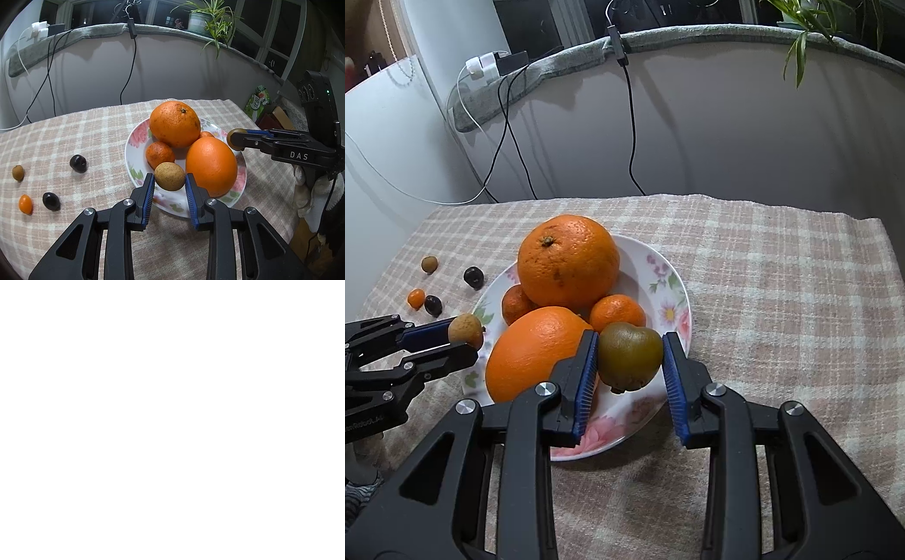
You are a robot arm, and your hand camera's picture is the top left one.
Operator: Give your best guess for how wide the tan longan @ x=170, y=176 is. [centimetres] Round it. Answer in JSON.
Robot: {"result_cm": 3}
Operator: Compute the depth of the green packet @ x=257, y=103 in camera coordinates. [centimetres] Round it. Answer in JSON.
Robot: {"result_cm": 63}
